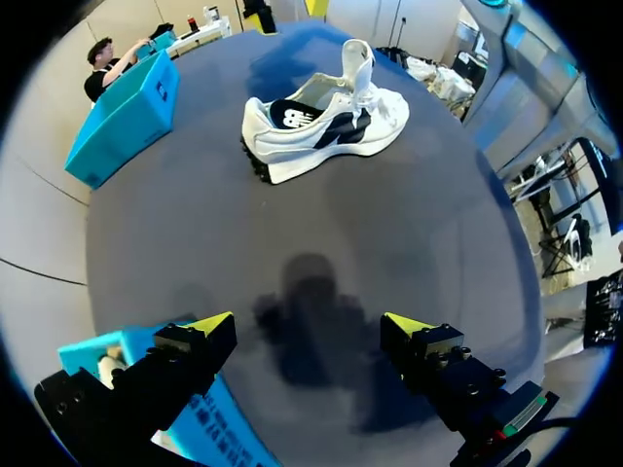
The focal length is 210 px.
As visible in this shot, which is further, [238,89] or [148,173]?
[238,89]

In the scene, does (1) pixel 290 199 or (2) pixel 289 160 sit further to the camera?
(1) pixel 290 199

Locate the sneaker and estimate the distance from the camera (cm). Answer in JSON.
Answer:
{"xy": [326, 121], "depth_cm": 22.2}

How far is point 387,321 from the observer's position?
0.096 metres

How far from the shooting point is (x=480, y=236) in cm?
26.7

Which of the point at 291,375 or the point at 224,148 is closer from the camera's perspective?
the point at 291,375

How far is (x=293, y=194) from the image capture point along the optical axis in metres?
0.290

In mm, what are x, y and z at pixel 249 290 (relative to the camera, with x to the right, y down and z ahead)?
(-78, 69, 256)

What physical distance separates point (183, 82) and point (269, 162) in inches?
21.31

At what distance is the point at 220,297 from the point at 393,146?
36.4cm

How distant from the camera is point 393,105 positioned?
0.248m

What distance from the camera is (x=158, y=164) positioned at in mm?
319

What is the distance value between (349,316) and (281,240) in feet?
0.437

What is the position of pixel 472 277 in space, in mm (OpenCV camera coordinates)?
(261, 64, 250)

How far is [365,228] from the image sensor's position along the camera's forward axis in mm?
274

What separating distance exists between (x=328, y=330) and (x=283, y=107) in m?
0.294

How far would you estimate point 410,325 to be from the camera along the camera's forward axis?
0.268 ft

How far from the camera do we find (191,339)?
0.210 ft
